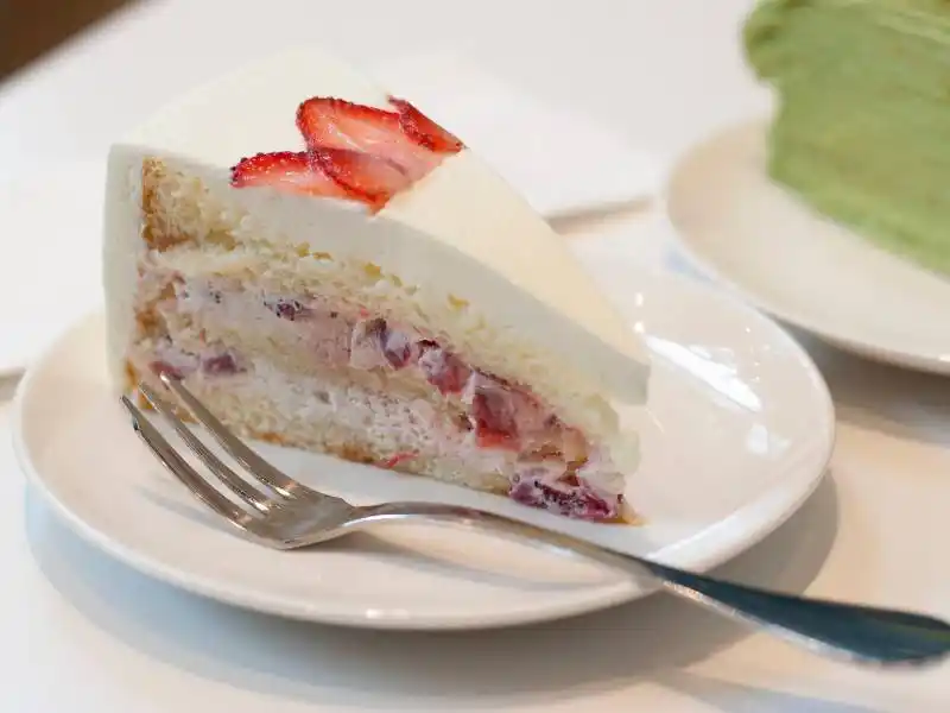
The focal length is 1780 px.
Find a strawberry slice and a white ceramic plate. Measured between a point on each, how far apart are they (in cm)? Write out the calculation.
Strawberry slice: at (362, 133), depth ≈ 39.1 cm
White ceramic plate: at (429, 575), depth ≈ 34.1 cm
Offset across the image ≈ 9.2 cm
Depth offset = 39.1 − 34.1 = 5.0 cm
Total distance = √(offset across the image² + depth offset²) = √(9.2² + 5.0²) = 10.5 cm
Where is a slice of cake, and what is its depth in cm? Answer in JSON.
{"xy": [366, 289], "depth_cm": 38.5}
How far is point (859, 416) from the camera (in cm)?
40.2
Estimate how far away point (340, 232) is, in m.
0.380
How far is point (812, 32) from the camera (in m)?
0.498
